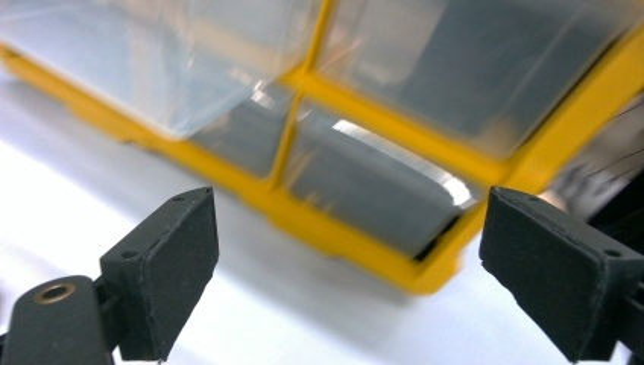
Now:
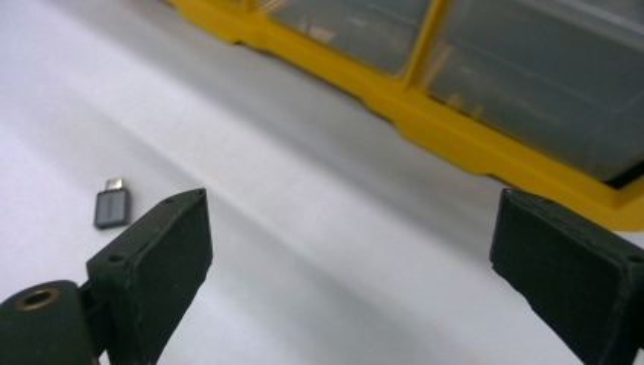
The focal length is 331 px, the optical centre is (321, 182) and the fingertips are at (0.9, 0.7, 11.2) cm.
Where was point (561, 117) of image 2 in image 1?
[386, 205]
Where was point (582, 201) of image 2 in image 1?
[400, 272]
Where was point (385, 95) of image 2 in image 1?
[258, 192]
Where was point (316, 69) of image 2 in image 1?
[201, 168]
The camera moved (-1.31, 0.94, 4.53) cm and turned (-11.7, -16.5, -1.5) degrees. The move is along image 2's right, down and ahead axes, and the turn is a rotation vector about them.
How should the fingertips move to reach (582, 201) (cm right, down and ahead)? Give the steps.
In image 1: (400, 272)
Lens distortion: small
Corrected for the turn = (400, 272) rotated by (11.7, 16.5, 1.5) degrees = (505, 212)
Shift in x = 505 - 582 = -77 px
Pixels from centre = 505 - 321 = 184 px
Depth = (focal length * move right - pixels from centre * move ahead) / shift = (331 * (-1.31) - 184 * 4.53) / (-77) = (-433.61 - 833.52) / (-77) = -1267.13 / (-77) = 16.5 cm
Right of the camera ≈ 13.2 cm
Down from the camera ≈ 1.0 cm
From the fingertips = (right, down, depth) - fingertips = (13.2, 1.0, 16.5) - (0.9, 0.7, 11.2) = (12.3, 0.3, 5.3) cm
Between the fingers? no
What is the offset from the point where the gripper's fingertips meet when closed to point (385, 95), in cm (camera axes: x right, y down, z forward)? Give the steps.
In image 1: (258, 192)
Lens distortion: small
Corrected for the turn = (258, 192) rotated by (11.7, 16.5, 1.5) degrees = (355, 123)
Shift in x = 355 - 385 = -30 px
Pixels from centre = 355 - 321 = 34 px
Depth = (focal length * move right - pixels from centre * move ahead) / shift = (331 * (-1.31) - 34 * 4.53) / (-30) = (-433.61 - 154.02) / (-30) = -587.63 / (-30) = 19.6 cm
Right of the camera = (x - centre x) * depth / focal length = (385 - 321) * 19.6 / 331 = 3.8 cm
Down from the camera = (y - centre y) * depth / focal length = (95 - 182) * 19.6 / 331 = -5.2 cm
From the fingertips = (right, down, depth) - fingertips = (3.8, -5.2, 19.6) - (0.9, 0.7, 11.2) = (2.9, -5.9, 8.4) cm
Between the fingers? no
